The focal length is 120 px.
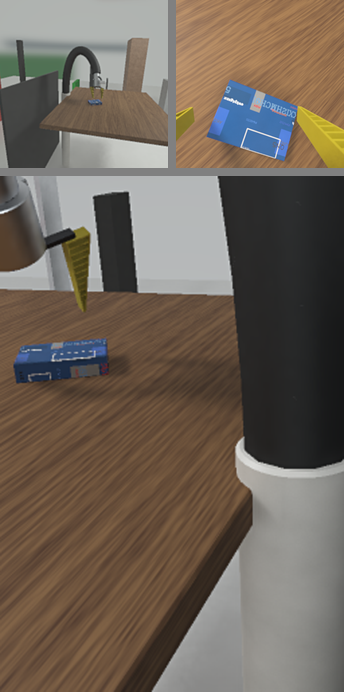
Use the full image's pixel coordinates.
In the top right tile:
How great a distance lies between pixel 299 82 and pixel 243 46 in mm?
105

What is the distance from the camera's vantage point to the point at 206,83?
159mm

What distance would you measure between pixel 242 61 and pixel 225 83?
0.137ft

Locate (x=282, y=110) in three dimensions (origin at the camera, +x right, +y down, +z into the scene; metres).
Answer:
(0.029, 0.035, 0.159)

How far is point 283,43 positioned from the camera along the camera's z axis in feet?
0.662

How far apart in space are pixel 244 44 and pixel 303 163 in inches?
7.72

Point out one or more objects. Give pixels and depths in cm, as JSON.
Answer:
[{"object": "box", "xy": [253, 121], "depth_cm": 14.7}]

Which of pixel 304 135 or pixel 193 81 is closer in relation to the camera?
pixel 193 81

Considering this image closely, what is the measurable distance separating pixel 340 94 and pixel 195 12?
0.268 meters

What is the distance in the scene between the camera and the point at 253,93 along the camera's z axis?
15.2cm

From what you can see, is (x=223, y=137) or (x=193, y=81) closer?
(x=223, y=137)

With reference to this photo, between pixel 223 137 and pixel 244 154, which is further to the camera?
pixel 244 154

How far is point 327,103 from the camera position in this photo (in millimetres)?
207

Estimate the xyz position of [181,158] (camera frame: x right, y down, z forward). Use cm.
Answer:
(-9.4, 8.9, 13.8)

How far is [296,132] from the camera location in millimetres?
183

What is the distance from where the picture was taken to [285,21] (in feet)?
0.690

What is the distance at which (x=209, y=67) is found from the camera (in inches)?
6.41

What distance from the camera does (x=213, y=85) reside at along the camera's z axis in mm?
160
